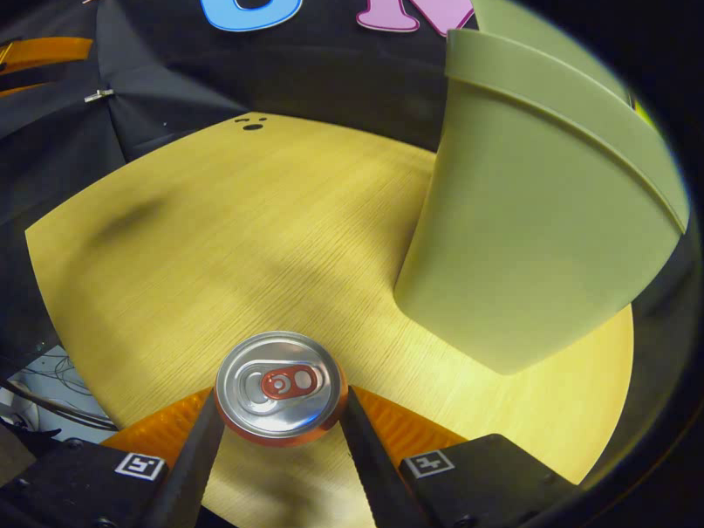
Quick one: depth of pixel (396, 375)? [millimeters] Roughly 229 millimeters from the viewpoint.
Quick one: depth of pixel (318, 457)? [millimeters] Roughly 163 millimeters from the viewpoint.
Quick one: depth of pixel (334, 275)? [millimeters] Roughly 301 millimeters from the viewpoint.
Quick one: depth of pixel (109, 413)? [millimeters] Roughly 145 millimeters from the viewpoint.
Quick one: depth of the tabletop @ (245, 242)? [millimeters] Roughly 320 millimeters from the viewpoint.
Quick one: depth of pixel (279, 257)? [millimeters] Roughly 308 millimeters from the viewpoint.
